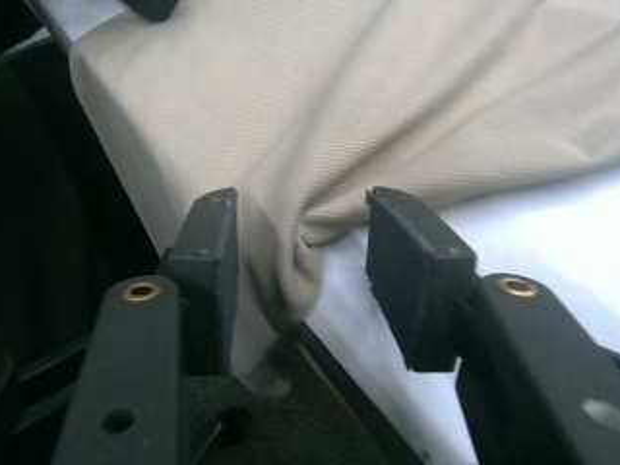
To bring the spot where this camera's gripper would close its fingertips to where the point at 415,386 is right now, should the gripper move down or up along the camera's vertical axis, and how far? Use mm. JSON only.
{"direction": "down", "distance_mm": 29}

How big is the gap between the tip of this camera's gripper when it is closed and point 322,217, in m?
0.012

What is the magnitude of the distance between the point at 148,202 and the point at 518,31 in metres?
0.138

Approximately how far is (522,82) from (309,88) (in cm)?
6.7

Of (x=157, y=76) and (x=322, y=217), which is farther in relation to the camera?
(x=157, y=76)

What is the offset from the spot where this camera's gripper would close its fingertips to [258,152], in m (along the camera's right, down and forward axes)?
(-0.015, -0.031, 0.015)

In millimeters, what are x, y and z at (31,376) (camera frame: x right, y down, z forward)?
(-42, 22, 60)

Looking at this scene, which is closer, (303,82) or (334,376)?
(334,376)

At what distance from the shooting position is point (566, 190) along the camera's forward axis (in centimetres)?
11.4

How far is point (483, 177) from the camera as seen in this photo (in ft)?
0.366

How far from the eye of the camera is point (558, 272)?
0.103 meters

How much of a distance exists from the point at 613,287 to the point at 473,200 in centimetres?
3.8

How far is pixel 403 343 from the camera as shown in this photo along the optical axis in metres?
0.081

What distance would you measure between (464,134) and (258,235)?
6.5 centimetres

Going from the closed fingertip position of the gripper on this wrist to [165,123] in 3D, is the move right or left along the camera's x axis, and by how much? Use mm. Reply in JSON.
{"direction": "left", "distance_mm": 46}

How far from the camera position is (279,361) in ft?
0.340

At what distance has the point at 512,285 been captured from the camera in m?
0.073

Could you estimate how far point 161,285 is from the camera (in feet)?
0.228

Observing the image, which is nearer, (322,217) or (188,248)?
(188,248)

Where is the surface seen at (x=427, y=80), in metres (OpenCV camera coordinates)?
(0.036, -0.047, 0.132)

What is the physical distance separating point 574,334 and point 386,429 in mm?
52

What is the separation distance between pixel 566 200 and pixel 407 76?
0.057 meters

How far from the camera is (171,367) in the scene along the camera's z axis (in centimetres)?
5.4

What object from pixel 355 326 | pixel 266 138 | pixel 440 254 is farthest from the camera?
pixel 266 138

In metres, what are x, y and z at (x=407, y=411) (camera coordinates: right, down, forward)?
(0.022, 0.041, 0.099)

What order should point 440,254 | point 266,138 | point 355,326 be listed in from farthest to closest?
point 266,138 > point 355,326 > point 440,254

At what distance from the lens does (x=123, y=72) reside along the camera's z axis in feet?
0.486
